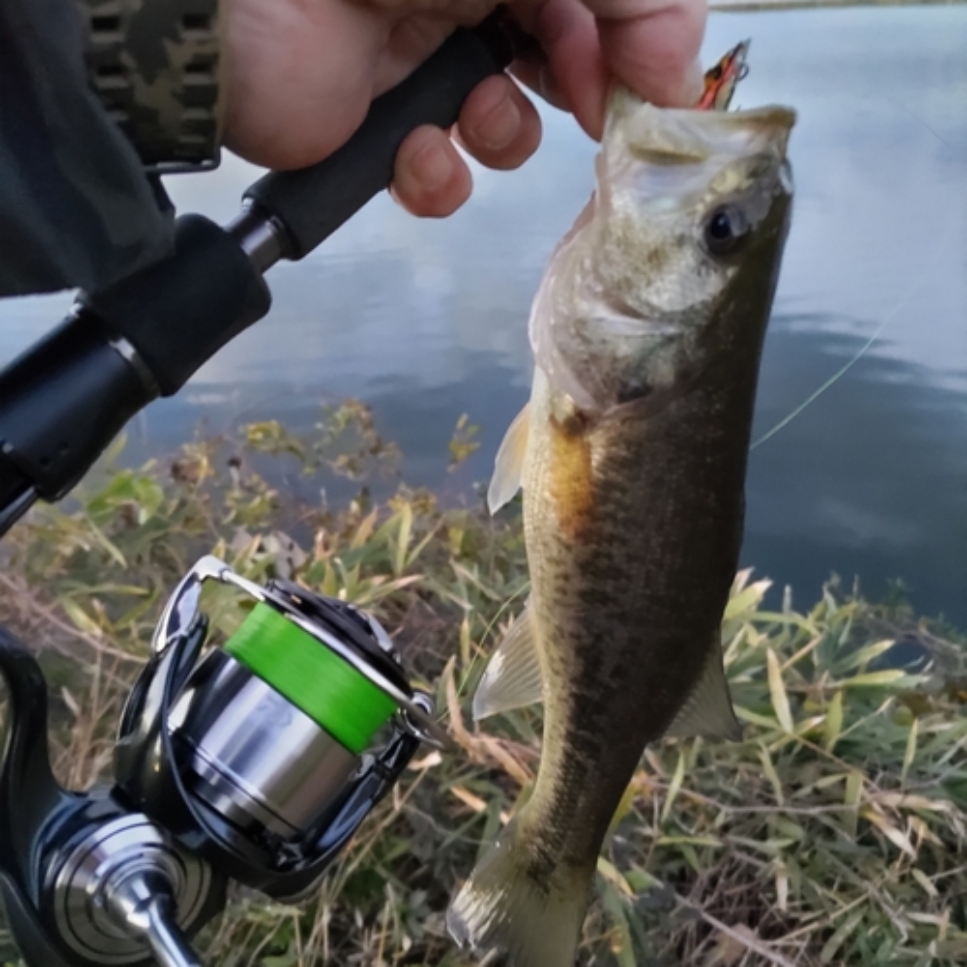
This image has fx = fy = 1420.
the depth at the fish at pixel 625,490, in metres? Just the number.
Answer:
0.384
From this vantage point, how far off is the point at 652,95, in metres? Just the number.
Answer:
0.389
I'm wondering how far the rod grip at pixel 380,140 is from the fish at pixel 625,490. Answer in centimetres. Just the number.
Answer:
11.6
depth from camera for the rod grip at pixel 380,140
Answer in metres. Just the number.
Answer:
0.386
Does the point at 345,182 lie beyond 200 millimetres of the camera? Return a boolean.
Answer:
True
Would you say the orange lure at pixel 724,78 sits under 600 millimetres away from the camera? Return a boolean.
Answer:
True
